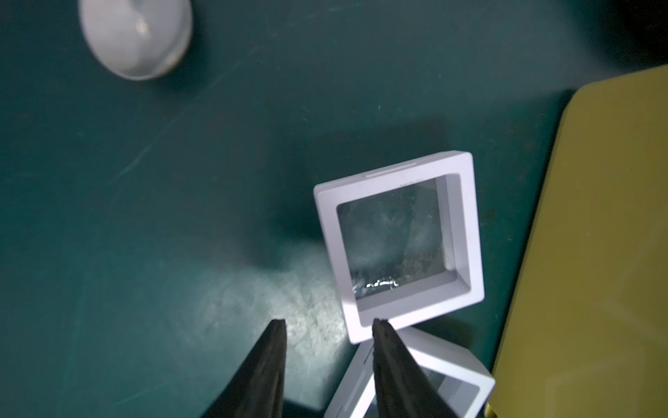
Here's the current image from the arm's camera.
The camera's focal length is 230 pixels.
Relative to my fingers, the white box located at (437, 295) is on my right.
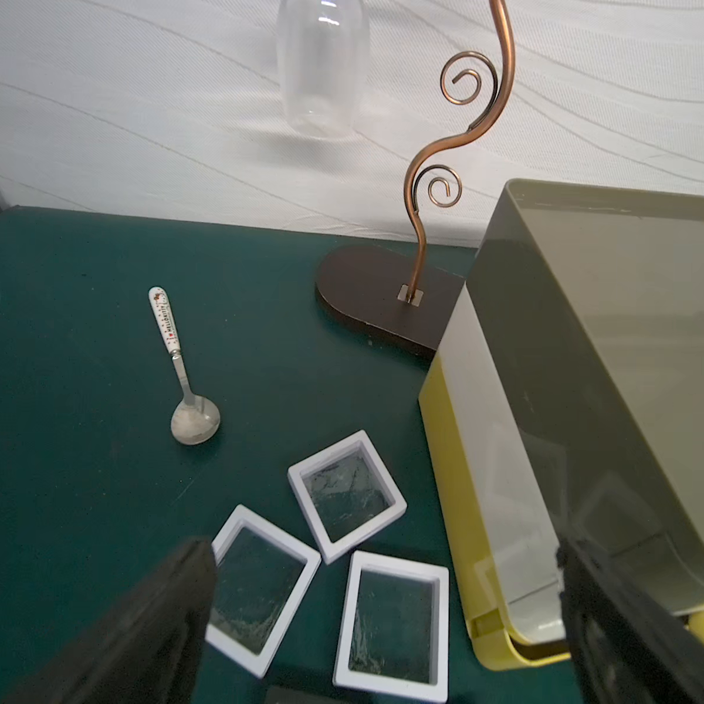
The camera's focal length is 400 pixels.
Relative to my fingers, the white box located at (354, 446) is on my left.
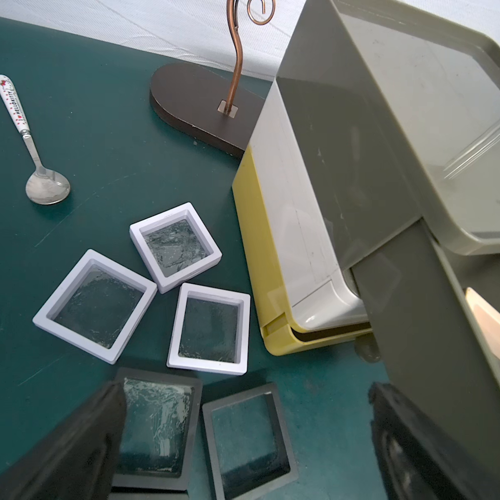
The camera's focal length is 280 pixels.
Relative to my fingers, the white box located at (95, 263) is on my left.
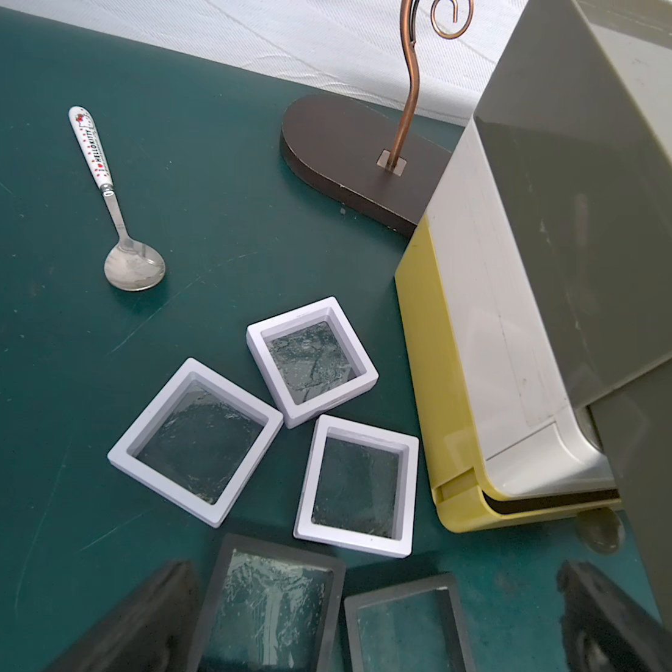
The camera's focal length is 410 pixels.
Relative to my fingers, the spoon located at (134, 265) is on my left.
